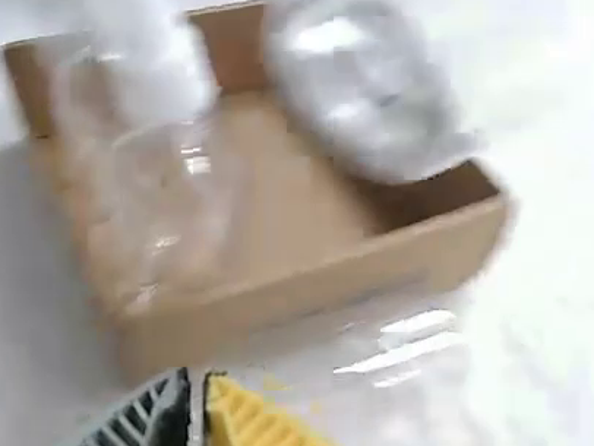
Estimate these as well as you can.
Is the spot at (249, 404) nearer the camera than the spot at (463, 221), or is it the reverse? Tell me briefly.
The spot at (249, 404), it seems.
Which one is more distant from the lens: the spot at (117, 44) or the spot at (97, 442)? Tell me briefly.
Looks like the spot at (117, 44).
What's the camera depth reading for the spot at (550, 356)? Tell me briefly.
About 25.1 centimetres from the camera.
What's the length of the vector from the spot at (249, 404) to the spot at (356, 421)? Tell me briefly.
Looks like 12.0 centimetres.
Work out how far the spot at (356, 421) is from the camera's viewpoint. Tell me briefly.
Depth: 22.8 centimetres.
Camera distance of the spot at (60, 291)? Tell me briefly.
About 25.0 centimetres from the camera.
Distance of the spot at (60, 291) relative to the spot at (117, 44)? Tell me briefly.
Approximately 10.8 centimetres.
